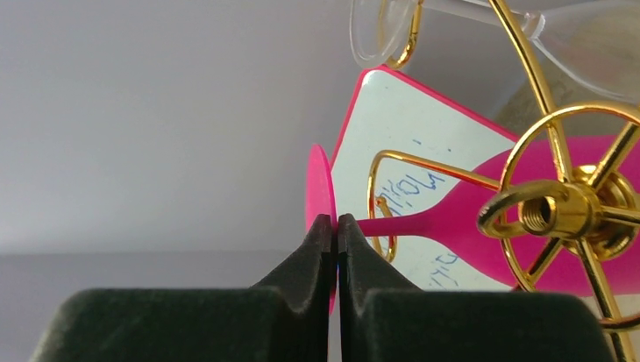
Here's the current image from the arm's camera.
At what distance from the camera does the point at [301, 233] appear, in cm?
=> 85.6
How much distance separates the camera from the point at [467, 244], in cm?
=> 16.0
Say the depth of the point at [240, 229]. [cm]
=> 80.1
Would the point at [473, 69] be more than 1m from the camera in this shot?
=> no
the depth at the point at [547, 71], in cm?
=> 47.9
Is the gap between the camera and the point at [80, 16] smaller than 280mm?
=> no
